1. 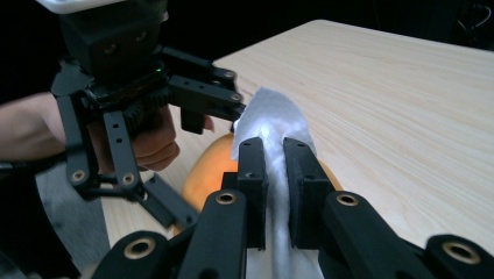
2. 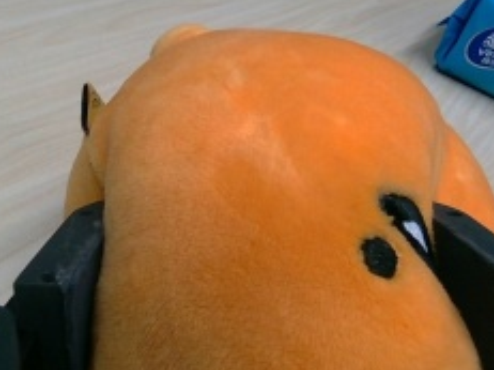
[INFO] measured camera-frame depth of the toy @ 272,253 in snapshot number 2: 0.069 meters
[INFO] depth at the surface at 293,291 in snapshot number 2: 0.066 meters
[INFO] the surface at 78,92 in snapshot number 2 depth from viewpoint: 0.236 meters
